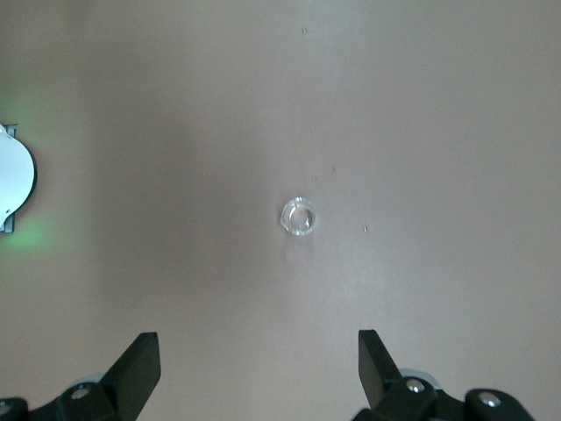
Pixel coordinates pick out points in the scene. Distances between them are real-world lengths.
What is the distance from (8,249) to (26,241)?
35mm

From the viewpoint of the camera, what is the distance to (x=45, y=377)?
0.544 meters

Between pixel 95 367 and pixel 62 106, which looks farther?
pixel 62 106

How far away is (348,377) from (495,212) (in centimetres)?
33.7

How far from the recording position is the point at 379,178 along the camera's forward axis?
533mm

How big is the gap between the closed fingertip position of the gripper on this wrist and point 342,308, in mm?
381

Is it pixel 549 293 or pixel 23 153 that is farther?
pixel 23 153

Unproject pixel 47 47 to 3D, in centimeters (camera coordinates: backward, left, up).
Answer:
(-59.7, 41.7, 29.2)

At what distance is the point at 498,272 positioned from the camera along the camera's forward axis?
0.508m

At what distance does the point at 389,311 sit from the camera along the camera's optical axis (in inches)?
20.24

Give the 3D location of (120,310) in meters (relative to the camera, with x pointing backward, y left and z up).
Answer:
(-0.545, 0.262, -0.160)

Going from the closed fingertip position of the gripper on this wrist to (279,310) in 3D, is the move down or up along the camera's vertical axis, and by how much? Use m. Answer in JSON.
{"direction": "down", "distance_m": 0.094}

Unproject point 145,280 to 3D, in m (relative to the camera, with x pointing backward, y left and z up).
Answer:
(-0.546, 0.220, -0.110)

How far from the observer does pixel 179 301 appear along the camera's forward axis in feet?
1.769

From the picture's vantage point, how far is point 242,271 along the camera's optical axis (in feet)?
1.759

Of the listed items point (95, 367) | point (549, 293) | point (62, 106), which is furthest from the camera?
point (62, 106)

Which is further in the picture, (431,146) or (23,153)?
(23,153)

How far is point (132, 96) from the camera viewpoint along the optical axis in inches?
22.70

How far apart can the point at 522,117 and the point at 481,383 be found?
0.411m

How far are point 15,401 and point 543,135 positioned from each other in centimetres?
66.4

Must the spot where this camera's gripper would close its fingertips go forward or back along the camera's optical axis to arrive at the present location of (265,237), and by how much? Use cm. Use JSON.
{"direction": "forward", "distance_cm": 37.4}

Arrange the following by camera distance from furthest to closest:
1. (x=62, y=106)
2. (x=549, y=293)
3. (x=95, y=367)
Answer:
(x=62, y=106)
(x=95, y=367)
(x=549, y=293)

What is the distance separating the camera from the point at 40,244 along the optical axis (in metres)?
0.565

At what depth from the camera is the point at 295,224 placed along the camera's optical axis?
0.536 metres

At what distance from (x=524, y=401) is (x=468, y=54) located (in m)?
0.533

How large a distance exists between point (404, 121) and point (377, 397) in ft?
1.624

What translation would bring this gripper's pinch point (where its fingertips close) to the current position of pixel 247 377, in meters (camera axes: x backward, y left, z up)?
(-0.357, 0.043, -0.196)
